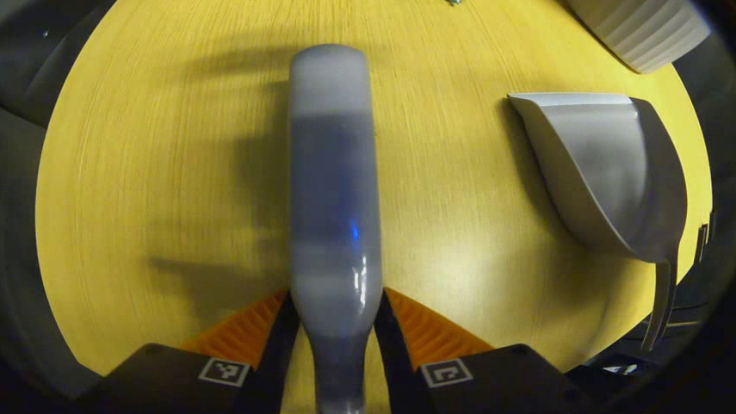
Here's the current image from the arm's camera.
3D distance between pixel column 145, row 225 and pixel column 504, row 29 (cm) ... 33.9
camera-to-pixel column 336, row 193 distance (cm) ... 10.9
d_depth(pixel column 504, row 29, pixel column 145, row 225) (cm) ... 4.1
distance camera to pixel column 172, row 189 (cm) ... 14.1
nearest pick (pixel column 368, row 198, pixel column 256, row 203) ... pixel column 368, row 198
pixel column 371, row 182 depth from viewpoint (cm) ... 11.5
spatial distance pixel column 172, row 189 to pixel column 256, row 203 (cm) ... 5.9
